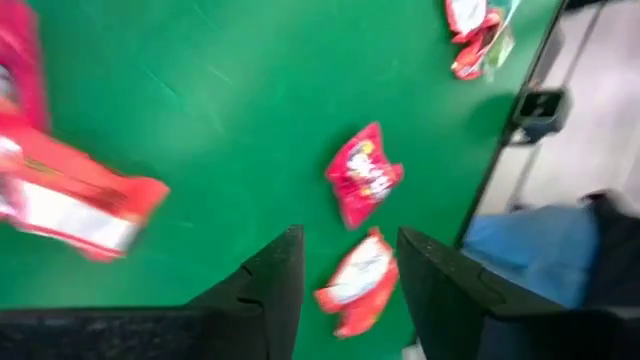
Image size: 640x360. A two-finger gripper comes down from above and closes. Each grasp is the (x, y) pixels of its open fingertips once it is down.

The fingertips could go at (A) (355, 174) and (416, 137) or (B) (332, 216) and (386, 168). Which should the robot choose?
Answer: B

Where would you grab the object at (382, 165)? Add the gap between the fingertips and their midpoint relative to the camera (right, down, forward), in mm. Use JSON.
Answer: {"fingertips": [[320, 204], [387, 156]], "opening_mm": 77, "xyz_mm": [28, -4, 267]}

